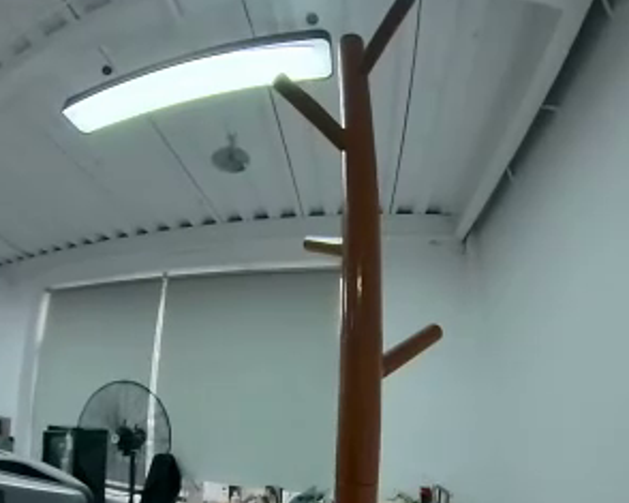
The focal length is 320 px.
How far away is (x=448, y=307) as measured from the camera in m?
2.465

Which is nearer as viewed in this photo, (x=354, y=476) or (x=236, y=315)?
(x=354, y=476)

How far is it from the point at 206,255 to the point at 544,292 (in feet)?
8.679

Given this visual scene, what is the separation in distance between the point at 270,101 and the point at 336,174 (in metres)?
0.741

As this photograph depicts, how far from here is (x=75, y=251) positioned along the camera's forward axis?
3118 mm

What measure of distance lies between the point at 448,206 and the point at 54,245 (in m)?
3.890

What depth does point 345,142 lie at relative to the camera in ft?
1.067

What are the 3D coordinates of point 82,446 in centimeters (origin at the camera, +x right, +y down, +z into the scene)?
(-175.4, 130.6, 175.1)

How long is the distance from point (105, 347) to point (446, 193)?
3411 mm

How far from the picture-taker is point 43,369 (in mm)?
2809

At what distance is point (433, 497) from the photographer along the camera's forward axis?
5.157ft

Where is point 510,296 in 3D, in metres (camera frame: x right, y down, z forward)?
(1.255, 0.220, 1.915)

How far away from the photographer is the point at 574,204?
1.354 meters

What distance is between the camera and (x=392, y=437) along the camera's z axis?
2025 mm

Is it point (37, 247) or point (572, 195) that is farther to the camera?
point (37, 247)

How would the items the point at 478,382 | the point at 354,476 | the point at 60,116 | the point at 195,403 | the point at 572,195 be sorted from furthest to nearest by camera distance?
the point at 195,403, the point at 478,382, the point at 60,116, the point at 572,195, the point at 354,476

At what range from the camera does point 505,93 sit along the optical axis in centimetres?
165.1

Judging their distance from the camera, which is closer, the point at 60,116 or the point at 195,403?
the point at 60,116

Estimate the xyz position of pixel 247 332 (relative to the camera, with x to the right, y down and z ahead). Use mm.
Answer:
(-592, 688, 2718)

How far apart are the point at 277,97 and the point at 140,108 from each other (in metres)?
0.735

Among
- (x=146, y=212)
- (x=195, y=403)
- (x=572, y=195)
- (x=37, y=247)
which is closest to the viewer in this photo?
(x=572, y=195)

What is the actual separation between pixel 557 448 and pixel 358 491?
1.621 m

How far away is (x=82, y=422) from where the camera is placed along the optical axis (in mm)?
1732
